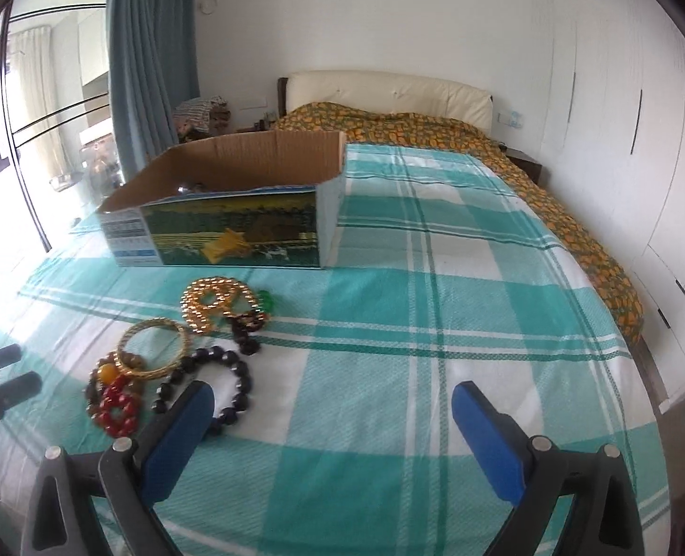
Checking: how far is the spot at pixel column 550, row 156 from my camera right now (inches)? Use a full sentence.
The distance from the camera to the spot at pixel column 550, row 156 is 77.0 inches.

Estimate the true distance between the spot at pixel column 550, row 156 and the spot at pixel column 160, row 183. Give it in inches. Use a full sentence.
Measured in 3D, the distance from the spot at pixel column 550, row 156 to the spot at pixel column 160, row 183 is 112.3 inches.

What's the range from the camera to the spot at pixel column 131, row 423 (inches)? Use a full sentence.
The camera depth at the spot at pixel column 131, row 423 is 5.4 inches.

